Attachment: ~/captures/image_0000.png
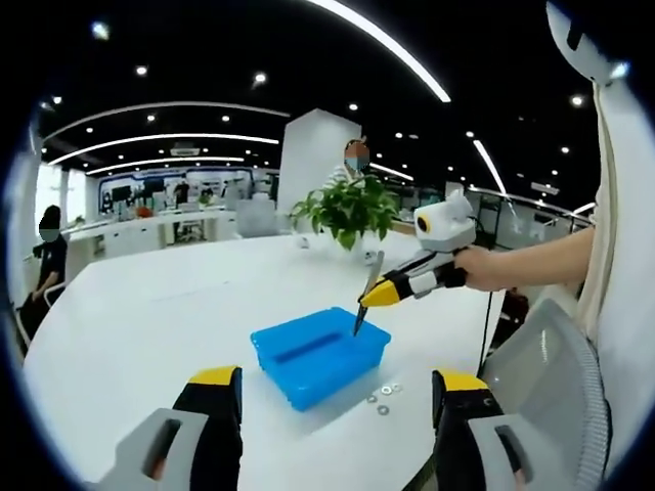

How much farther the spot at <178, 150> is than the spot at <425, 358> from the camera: 120.4 in.
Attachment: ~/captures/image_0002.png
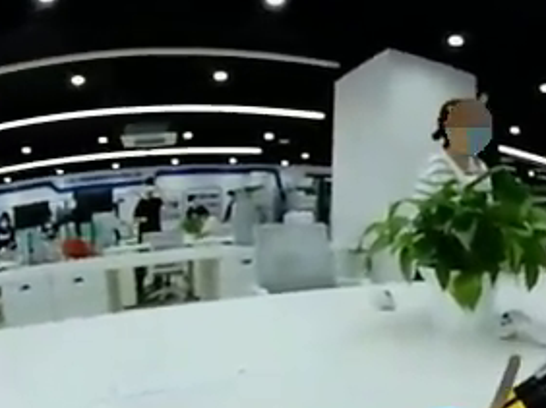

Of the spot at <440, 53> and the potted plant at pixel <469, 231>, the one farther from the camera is the spot at <440, 53>.
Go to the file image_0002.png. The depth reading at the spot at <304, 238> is 94.2 in.
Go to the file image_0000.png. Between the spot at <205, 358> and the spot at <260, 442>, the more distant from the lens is the spot at <205, 358>.
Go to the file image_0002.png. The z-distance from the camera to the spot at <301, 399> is 18.5 in.
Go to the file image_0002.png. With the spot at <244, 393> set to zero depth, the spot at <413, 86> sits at 97.6 in.
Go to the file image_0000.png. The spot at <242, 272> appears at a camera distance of 24.5 in.
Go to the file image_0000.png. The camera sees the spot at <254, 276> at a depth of 23.6 in.
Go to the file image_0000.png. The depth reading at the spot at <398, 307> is 19.8 in.
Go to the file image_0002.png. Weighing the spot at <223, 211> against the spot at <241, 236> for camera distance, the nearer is the spot at <241, 236>.
